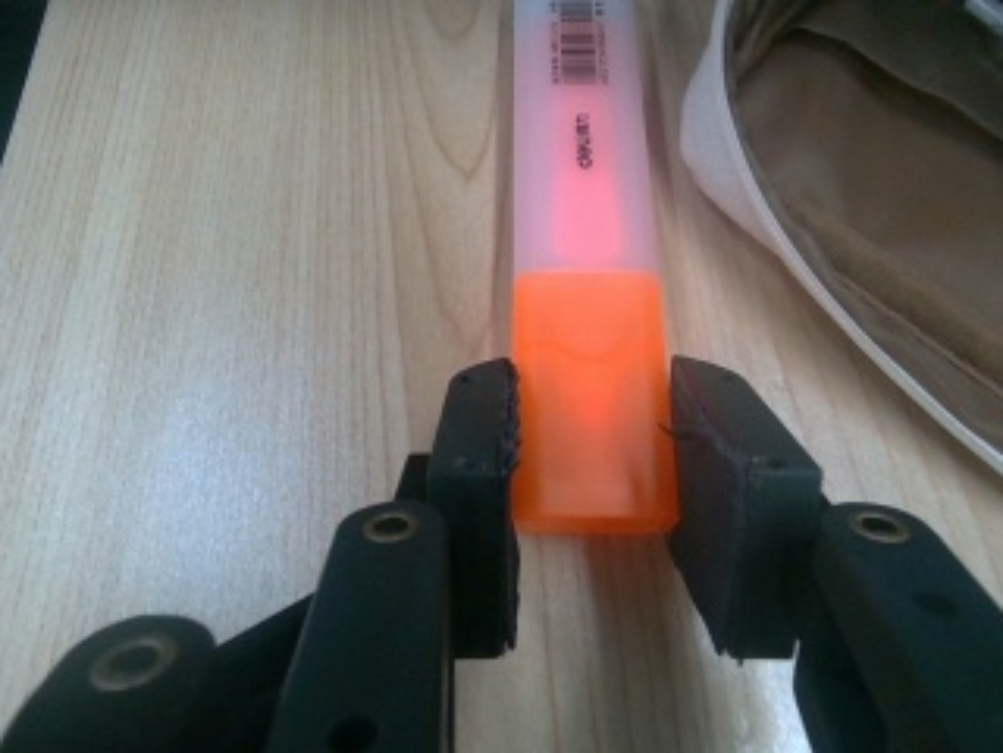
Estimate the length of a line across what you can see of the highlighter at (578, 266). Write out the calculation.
Actual span ≈ 2.0 cm
Edges: (515, 266), (656, 266)
Apparent span = 656 - 515 = 141 px
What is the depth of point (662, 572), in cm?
10.8
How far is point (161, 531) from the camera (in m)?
0.112
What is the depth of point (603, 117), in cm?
11.9
